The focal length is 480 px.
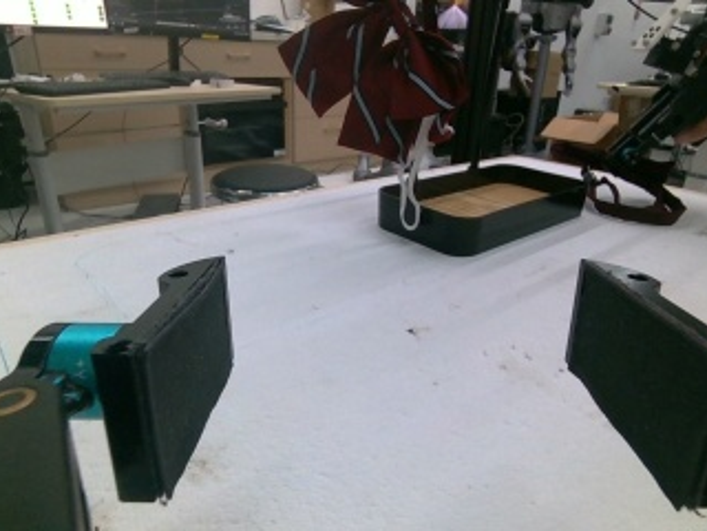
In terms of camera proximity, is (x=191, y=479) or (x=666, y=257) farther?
(x=666, y=257)

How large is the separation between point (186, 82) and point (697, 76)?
1595mm

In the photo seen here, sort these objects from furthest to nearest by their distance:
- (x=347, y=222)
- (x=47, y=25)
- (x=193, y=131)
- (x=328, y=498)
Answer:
(x=193, y=131) > (x=47, y=25) > (x=347, y=222) > (x=328, y=498)

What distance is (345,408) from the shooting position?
198 mm

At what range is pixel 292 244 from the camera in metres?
0.360

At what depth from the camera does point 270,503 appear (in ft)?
0.509

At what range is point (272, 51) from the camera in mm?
2711

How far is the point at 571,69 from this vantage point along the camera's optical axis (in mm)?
3509

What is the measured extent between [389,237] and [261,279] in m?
0.120

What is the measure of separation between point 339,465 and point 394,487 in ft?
0.069

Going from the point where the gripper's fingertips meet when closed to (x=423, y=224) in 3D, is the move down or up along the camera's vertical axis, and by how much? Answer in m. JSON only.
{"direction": "up", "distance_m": 0.038}

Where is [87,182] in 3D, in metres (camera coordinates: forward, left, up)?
(1.697, 0.946, 0.294)

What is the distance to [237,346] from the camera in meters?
0.236

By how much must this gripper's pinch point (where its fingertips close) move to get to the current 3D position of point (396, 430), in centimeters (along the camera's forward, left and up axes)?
(7.4, -0.7, -5.7)

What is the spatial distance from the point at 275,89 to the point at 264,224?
1.488m

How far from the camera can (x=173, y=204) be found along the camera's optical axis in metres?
2.376

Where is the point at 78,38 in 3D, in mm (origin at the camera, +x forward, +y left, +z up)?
(2088, 1207, 993)

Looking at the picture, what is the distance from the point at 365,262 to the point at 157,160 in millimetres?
1785

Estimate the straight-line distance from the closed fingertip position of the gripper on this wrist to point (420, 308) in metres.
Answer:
0.168

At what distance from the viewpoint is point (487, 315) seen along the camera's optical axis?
0.897ft

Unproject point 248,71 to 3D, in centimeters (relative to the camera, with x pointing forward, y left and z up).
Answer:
(266.6, 58.5, 107.7)

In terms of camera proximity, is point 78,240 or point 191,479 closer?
point 191,479

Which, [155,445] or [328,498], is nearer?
[155,445]

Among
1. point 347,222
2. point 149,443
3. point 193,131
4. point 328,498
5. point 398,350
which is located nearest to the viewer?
point 149,443

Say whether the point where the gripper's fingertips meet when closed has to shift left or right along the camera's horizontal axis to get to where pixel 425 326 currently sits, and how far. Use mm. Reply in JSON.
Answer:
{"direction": "right", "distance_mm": 29}

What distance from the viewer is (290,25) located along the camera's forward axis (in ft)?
9.315

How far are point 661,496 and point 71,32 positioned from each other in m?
1.834
